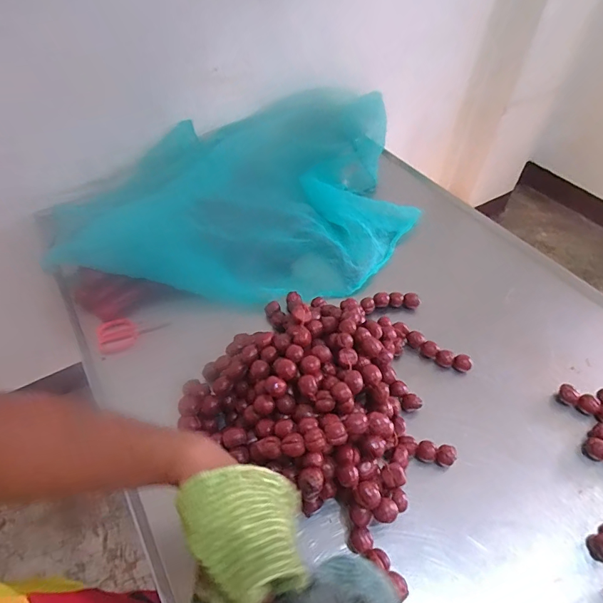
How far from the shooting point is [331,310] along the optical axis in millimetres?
845

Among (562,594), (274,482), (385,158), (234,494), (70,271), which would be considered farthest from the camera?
(385,158)

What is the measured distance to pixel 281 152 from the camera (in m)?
1.161

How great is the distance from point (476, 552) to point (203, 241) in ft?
2.698

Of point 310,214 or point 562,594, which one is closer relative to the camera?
point 562,594

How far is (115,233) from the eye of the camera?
3.177 ft

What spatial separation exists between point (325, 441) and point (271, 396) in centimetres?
11.1

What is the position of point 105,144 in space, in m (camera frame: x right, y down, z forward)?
(-0.505, -0.404, 1.045)

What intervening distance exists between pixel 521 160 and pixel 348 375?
230.4 centimetres

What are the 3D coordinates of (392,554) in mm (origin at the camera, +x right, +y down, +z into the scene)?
(138, 385, 617)

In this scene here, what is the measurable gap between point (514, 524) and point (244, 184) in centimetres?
92.4

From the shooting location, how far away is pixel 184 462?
0.399 meters

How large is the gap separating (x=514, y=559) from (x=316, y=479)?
1.109 ft

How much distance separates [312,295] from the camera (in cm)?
95.7

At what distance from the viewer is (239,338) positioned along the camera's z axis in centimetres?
82.4

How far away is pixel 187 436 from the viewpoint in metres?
0.411

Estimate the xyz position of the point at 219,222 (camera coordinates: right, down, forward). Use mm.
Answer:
(-206, -199, 1016)

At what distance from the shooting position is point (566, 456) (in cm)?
73.2

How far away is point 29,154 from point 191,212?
0.430m

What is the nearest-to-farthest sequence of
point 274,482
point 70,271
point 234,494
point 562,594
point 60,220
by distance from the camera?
1. point 234,494
2. point 274,482
3. point 562,594
4. point 70,271
5. point 60,220

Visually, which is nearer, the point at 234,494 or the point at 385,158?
the point at 234,494

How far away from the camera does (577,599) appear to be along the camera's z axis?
0.581 metres

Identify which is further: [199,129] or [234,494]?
[199,129]
